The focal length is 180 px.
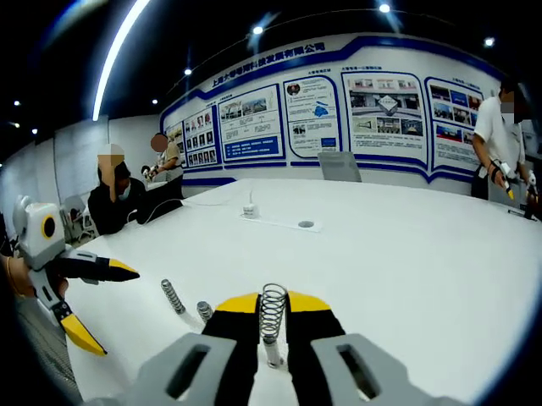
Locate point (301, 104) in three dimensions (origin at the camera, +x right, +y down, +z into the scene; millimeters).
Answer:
(331, -1298, 1919)

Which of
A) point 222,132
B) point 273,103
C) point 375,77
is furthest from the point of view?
point 222,132

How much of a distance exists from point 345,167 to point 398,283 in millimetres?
1318

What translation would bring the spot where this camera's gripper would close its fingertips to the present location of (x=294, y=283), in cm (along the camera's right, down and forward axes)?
(2.7, 5.3, 13.0)

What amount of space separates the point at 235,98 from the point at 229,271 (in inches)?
110.24

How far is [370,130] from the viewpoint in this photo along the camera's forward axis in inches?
64.35

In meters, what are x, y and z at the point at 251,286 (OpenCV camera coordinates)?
(-0.035, 0.120, 0.257)

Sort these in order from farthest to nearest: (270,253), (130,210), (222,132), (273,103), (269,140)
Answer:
(222,132)
(269,140)
(273,103)
(130,210)
(270,253)

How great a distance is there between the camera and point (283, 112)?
81.76 inches

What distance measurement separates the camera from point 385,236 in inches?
13.65

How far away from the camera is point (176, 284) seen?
258mm

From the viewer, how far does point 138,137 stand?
10.942 ft

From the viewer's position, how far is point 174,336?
157mm

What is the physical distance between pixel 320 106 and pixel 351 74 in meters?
0.580

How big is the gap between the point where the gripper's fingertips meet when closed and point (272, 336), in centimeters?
4.3

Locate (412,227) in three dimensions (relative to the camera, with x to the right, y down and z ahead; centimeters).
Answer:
(35.9, 4.9, 35.8)

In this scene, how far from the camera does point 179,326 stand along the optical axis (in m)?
0.173

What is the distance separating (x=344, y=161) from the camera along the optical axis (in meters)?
1.388

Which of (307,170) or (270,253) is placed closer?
(270,253)

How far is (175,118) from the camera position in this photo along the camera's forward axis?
3.245 metres

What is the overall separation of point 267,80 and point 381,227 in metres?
2.451

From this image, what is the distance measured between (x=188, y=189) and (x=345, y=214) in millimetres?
4033

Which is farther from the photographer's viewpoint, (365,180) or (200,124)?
(200,124)

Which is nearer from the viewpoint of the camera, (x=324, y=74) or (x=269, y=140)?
(x=324, y=74)

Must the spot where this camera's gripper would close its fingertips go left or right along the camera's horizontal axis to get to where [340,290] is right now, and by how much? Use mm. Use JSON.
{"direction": "right", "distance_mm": 93}

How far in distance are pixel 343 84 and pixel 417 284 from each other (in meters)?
2.145

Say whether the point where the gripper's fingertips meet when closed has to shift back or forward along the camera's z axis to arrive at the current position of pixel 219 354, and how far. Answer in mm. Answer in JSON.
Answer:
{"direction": "back", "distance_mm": 80}
